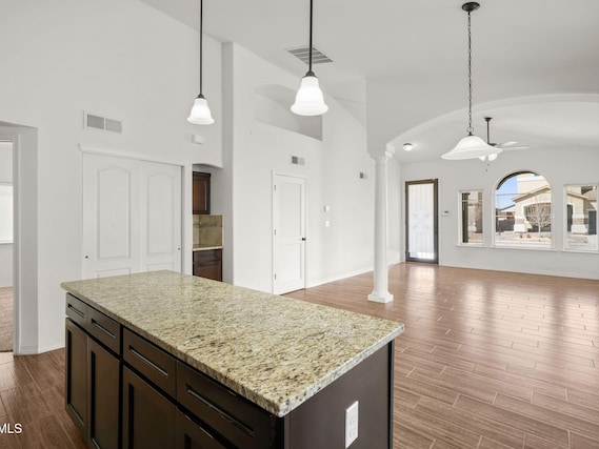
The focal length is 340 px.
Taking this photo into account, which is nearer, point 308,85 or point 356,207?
point 308,85

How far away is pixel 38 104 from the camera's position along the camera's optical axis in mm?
3363

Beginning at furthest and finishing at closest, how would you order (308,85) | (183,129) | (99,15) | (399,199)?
(399,199)
(183,129)
(99,15)
(308,85)

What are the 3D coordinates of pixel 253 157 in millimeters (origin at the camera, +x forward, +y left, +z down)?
(5547, 759, -1091)

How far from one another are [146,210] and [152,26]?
235 centimetres

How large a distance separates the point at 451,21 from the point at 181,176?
12.4ft

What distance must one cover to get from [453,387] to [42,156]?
4.41 m

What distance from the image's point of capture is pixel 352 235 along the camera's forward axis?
8.15m

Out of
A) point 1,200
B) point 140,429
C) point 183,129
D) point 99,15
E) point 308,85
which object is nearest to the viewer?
point 140,429

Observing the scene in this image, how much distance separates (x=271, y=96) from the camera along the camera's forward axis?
21.4ft

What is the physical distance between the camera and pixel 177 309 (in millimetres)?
1714

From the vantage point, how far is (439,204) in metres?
10.1

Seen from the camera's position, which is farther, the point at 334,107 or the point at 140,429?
the point at 334,107

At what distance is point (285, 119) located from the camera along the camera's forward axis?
705 cm

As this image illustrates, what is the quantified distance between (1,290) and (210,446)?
729cm

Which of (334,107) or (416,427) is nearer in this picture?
(416,427)

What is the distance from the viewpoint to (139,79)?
4.20 m

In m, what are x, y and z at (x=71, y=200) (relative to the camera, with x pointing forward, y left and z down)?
(3.62, 2.48, -0.26)

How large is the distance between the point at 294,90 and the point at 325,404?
6071mm

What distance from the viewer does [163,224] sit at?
180 inches

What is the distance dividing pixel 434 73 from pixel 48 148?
5001 mm

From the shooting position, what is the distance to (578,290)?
265 inches

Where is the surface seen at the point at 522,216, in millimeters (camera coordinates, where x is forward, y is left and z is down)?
(8920, -5608, -212)
